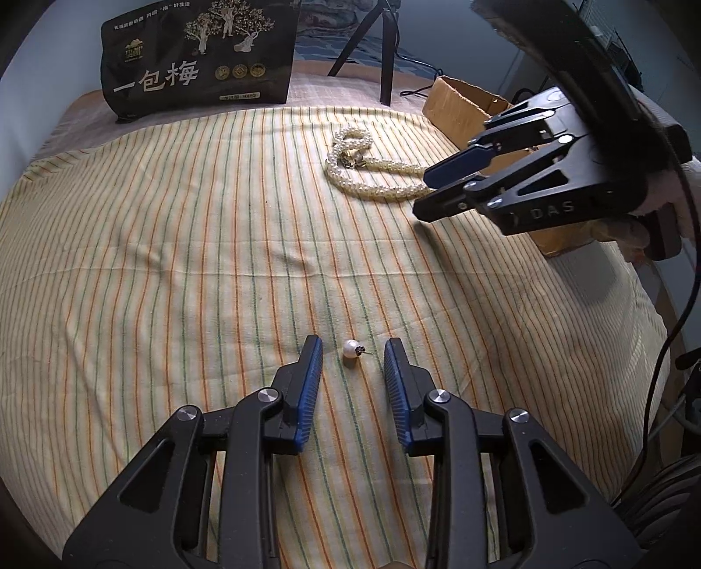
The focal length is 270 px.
What distance separates the point at (490, 339) from the camera (inches)? Return JSON.
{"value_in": 5.8}

How much distance lies between the point at (299, 439) and the striped cloth at (175, 262), point to point (inches)? Return JSON.
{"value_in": 4.6}

distance from camera to the striped cloth at (175, 262) (inches)? Return JSON.
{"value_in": 5.0}

Depth check: is the point at (451, 251) in front of the point at (299, 439) from the camera's point of view? Return JSON.
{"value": false}

How far from the camera would you say the point at (440, 407) is (inches)? Return JSON.
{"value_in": 2.8}

i need the depth for the point at (146, 339)
[inches] Return JSON.
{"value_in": 4.0}

Let me know the depth of the point at (307, 351). [inches] Return JSON.
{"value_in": 4.2}

